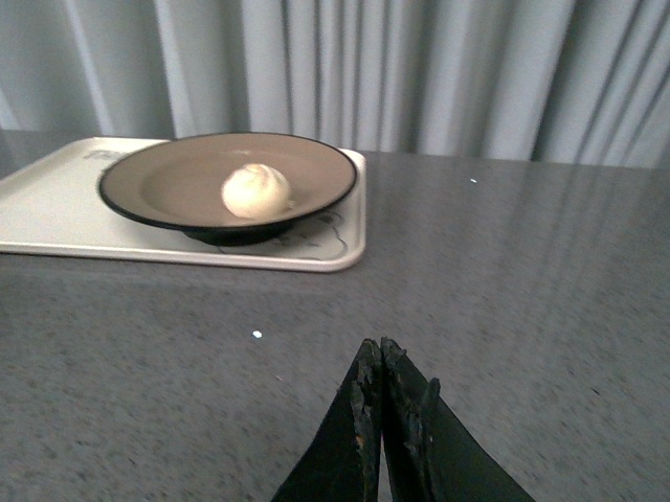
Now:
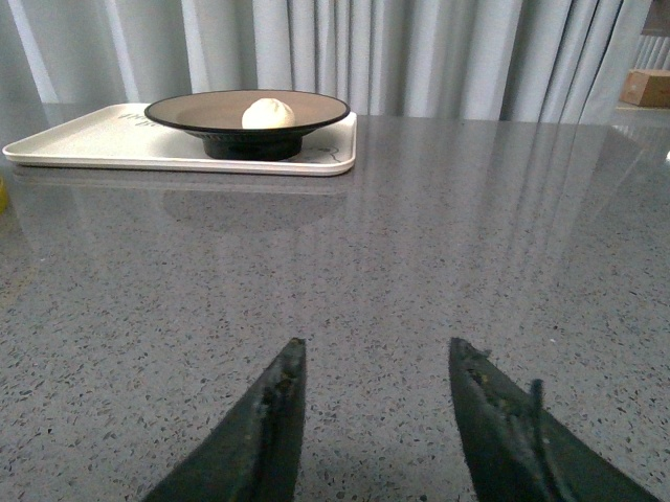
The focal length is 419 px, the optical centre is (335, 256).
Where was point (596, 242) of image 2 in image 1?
out of view
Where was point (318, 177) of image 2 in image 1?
[318, 273]
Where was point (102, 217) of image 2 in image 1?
[31, 361]
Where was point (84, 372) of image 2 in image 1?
out of view
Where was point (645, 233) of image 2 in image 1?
out of view
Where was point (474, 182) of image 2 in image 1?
[514, 281]
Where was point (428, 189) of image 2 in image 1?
[457, 297]
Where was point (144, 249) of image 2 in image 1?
[76, 441]
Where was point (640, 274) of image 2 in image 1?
out of view
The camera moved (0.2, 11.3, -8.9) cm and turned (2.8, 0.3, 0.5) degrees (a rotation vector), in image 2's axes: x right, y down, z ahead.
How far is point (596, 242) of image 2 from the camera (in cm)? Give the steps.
In image 1: out of view, so can't triangulate
Estimated depth ≈ 31.9 cm
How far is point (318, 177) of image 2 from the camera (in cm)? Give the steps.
In image 1: (318, 273)
Lens distortion: small
Without the rotation = (318, 273) rotated by (-2.8, -0.3, -0.5) degrees = (316, 294)
Parallax in y = 294 − 177 = 117 px
Pixels from centre = 294 − 256 = 38 px
Depth = (focal length × move down − pixels from centre × move ahead) / parallax = (419 × 11.3 − 38 × (-8.9)) / 117 = (4734.7 − (-338.2)) / 117 = 5072.9 / 117 = 43.4 cm
